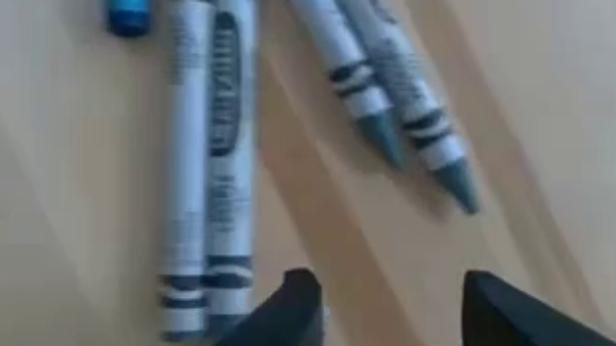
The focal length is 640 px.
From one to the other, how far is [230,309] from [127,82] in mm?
51

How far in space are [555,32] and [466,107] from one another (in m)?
0.029

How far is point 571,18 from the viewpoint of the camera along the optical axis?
14.9 cm

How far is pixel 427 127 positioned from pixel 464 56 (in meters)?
0.021

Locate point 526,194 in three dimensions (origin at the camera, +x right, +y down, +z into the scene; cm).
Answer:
(5.0, 0.5, 14.4)

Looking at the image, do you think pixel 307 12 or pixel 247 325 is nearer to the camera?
pixel 247 325

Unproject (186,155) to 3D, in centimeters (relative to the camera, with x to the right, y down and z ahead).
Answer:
(-2.4, -0.3, 13.0)

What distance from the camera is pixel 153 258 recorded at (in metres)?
0.132

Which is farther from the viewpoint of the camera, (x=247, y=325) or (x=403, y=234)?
(x=403, y=234)

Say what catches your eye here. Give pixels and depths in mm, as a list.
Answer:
- grey crayons (216, 109): 131 mm

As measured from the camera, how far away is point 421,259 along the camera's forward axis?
13.9 centimetres

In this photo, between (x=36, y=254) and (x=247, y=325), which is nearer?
(x=247, y=325)

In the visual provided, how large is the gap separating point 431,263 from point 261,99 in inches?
2.01

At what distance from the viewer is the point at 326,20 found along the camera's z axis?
0.135 m

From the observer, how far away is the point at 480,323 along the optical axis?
9.2 cm

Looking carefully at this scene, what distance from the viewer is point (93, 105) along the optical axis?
132mm

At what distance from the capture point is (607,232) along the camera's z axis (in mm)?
146

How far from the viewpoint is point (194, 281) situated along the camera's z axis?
127mm
